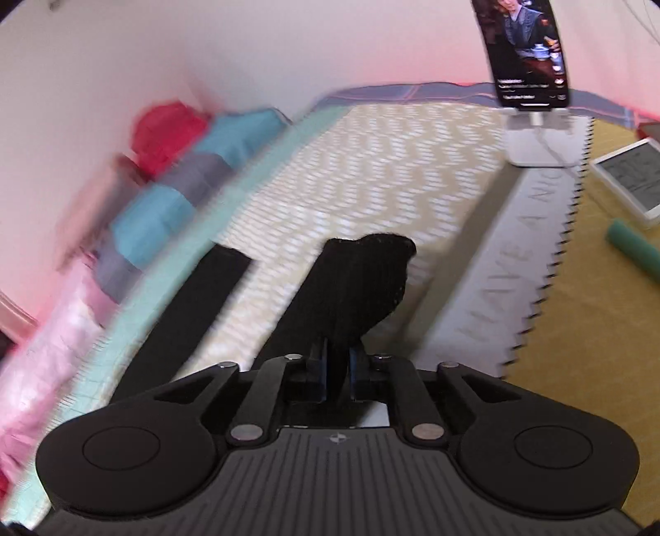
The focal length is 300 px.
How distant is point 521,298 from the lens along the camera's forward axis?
149 millimetres

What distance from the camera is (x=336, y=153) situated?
342mm

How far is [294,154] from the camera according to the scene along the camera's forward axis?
0.392m

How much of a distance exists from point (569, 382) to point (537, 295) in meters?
0.053

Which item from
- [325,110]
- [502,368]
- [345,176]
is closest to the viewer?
[502,368]

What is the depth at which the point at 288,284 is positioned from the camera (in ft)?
0.802

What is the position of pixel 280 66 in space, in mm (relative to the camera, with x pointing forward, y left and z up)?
(698, 152, 543)

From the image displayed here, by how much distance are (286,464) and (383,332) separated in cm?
13.5

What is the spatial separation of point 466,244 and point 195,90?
139.9 centimetres

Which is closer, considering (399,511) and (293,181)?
(399,511)

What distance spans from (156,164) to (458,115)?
1196 mm

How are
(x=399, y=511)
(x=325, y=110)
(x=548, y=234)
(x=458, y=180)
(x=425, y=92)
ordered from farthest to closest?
1. (x=325, y=110)
2. (x=425, y=92)
3. (x=458, y=180)
4. (x=548, y=234)
5. (x=399, y=511)

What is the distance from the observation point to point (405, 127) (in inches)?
12.49

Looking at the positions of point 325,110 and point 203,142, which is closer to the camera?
point 325,110

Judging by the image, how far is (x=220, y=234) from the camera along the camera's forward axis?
1.162 ft

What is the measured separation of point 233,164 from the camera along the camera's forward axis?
847 millimetres

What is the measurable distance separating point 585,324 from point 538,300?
3.2 centimetres

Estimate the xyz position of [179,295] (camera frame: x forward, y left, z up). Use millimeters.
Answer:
(319, 179, -31)

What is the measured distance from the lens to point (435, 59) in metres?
0.420

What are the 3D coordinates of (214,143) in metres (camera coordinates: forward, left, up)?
(0.895, 0.397, 0.405)

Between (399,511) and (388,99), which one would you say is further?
(388,99)

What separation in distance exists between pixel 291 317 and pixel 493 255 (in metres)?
0.144

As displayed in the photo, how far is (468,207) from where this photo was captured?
8.11 inches
